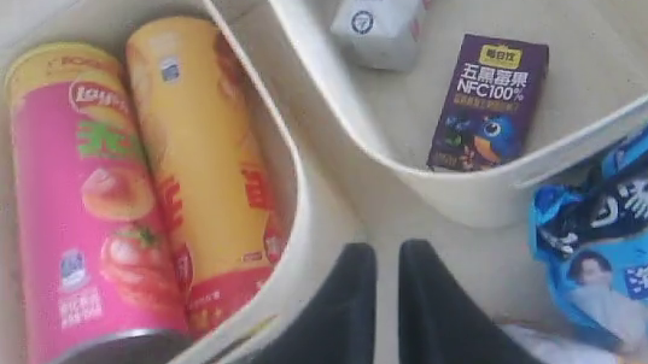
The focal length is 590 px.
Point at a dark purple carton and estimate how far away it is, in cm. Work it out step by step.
Location: (486, 117)
Edge pixels: (448, 94), (531, 119)
Apparent size = √((531 - 448)² + (119 - 94)²) = 87 px
Actual size ≈ 5.1 cm
Depth = focal length · actual size / apparent size = 590 · 5.1 / 87 = 34.6 cm
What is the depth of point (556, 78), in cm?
37.6
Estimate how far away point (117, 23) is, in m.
0.386
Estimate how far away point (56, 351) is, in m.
0.248
